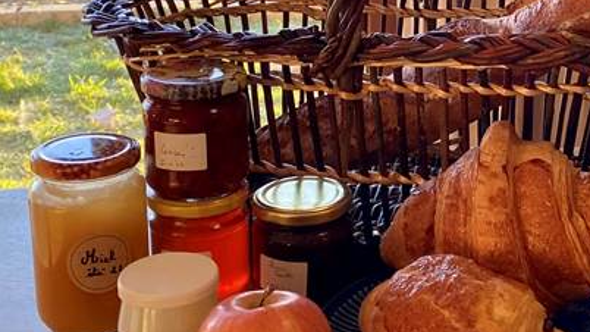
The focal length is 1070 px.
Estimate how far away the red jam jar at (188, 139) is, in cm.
88.9
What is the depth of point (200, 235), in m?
0.911
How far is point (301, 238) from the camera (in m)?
0.921
